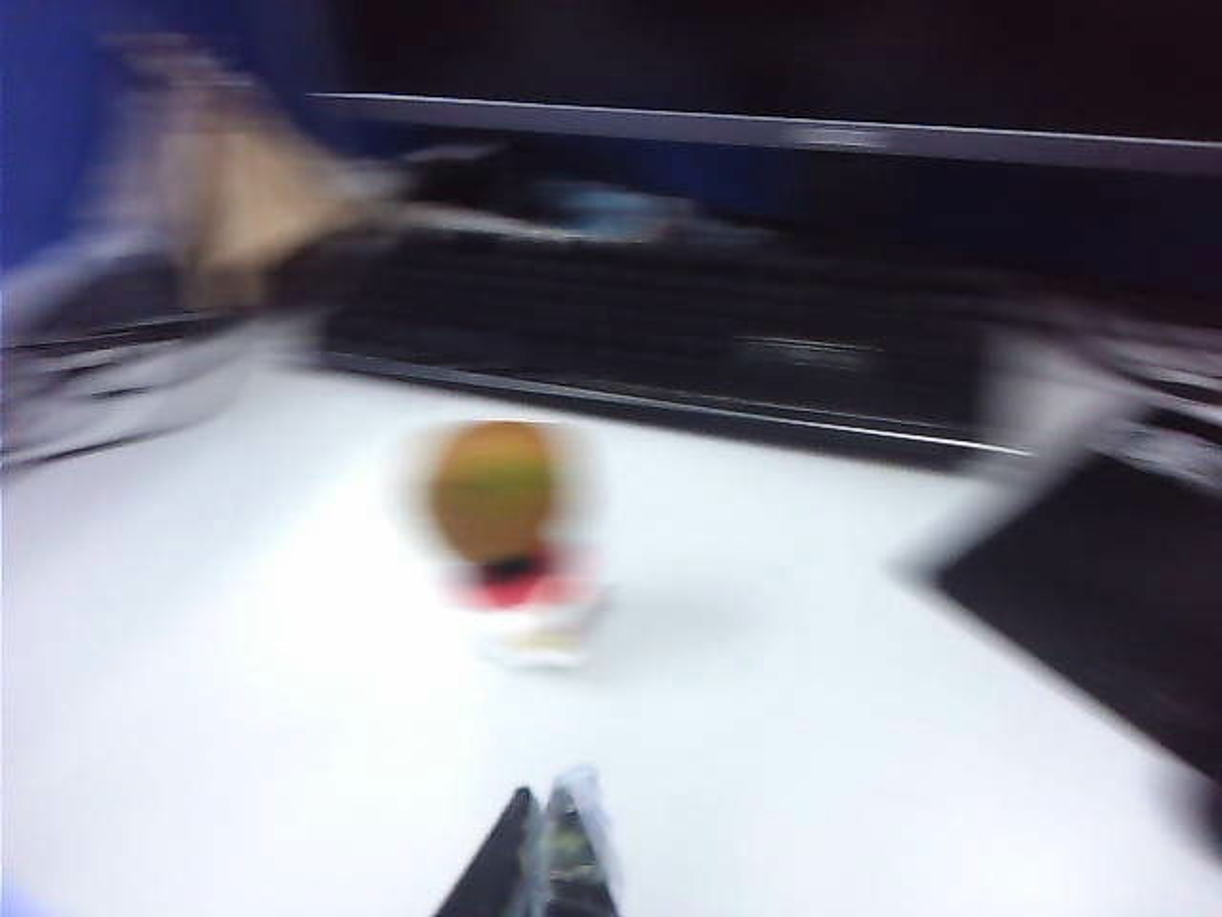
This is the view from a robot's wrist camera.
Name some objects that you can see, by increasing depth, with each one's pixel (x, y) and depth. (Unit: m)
1. small toy figurine: [495, 499]; 0.328 m
2. black mouse pad: [1112, 577]; 0.401 m
3. black computer monitor: [1058, 83]; 0.422 m
4. black keyboard: [791, 342]; 0.501 m

